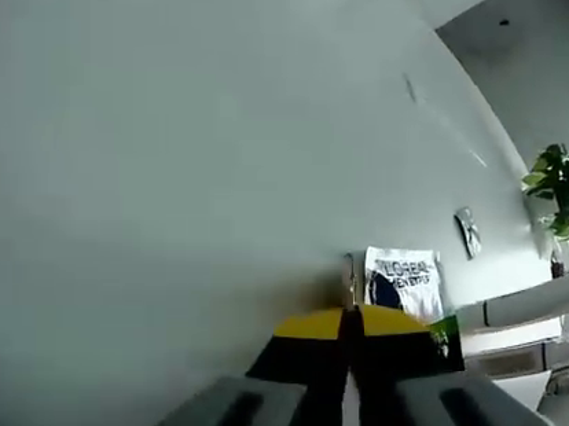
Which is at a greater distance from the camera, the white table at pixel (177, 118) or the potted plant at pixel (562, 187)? the potted plant
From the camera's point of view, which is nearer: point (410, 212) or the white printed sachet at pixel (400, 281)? the white printed sachet at pixel (400, 281)
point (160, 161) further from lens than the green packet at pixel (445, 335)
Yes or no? no
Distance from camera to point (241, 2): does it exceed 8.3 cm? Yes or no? yes
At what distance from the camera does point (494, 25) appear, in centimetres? 209.4 cm
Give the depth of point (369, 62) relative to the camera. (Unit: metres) 0.292 m
